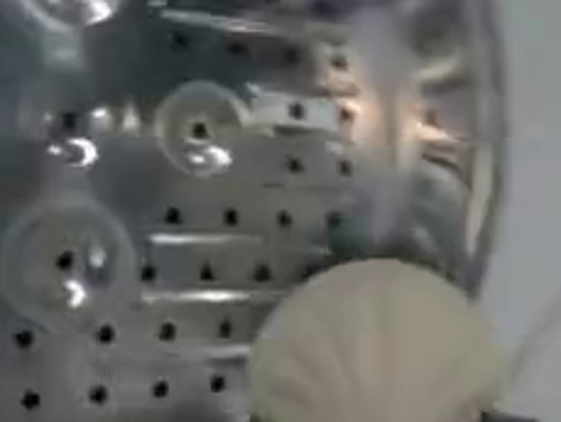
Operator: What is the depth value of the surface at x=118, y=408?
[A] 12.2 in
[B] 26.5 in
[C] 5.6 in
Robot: [A]
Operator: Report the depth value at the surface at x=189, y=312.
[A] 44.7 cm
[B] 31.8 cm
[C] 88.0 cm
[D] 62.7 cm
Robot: [B]
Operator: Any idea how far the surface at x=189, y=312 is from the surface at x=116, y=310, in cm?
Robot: 2.9 cm
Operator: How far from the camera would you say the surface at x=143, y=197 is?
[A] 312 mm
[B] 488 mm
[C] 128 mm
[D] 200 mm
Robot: [A]
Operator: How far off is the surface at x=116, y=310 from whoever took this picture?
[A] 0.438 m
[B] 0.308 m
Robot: [B]
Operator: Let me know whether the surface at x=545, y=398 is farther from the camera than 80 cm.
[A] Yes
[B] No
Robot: [B]
